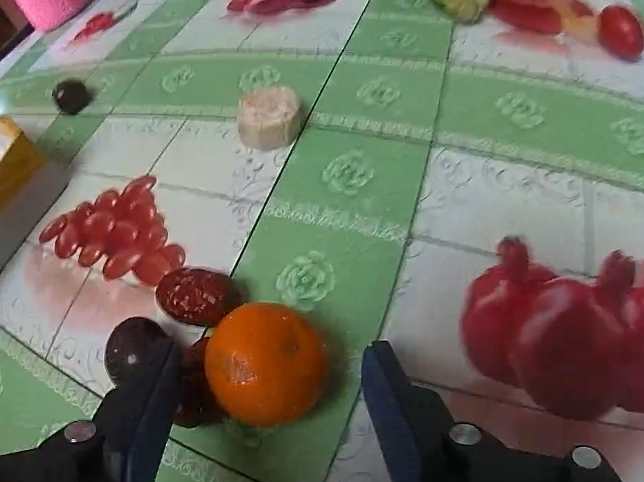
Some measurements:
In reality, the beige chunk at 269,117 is 28 mm wide.
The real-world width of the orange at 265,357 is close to 33 mm.
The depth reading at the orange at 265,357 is 108 mm.
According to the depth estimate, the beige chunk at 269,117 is 181 mm from the camera.
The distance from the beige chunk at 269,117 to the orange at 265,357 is 110 mm.
